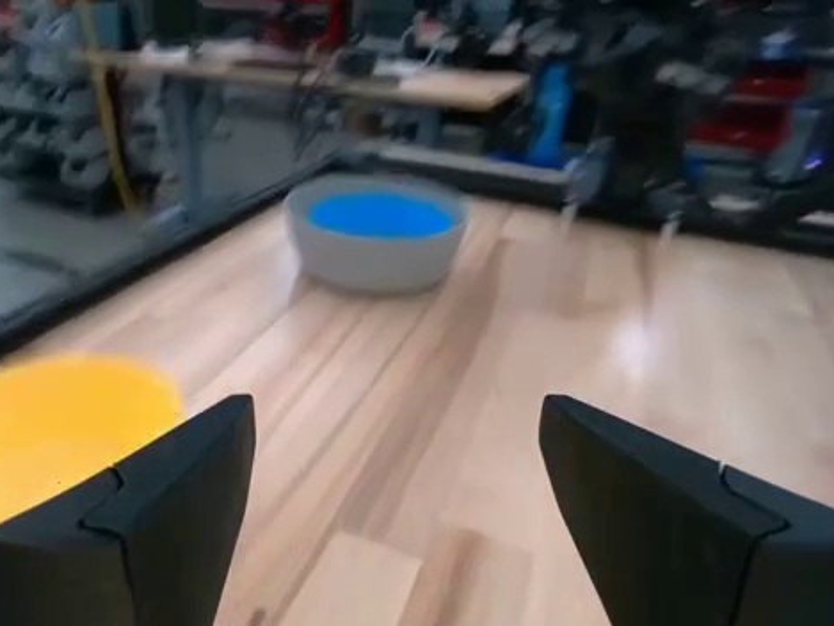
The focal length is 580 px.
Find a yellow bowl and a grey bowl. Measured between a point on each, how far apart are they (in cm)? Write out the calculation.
Yellow bowl: at (43, 420), depth ≈ 30.2 cm
Grey bowl: at (370, 265), depth ≈ 45.2 cm
Gap in the image plane ≈ 20.2 cm
Depth gap = 45.2 − 30.2 = 15.0 cm
Total distance = √(gap in the image plane² + depth gap²) = √(20.2² + 15.0²) = 25.2 cm
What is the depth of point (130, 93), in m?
2.798
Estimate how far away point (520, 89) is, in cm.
221.8
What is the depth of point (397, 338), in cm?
41.7
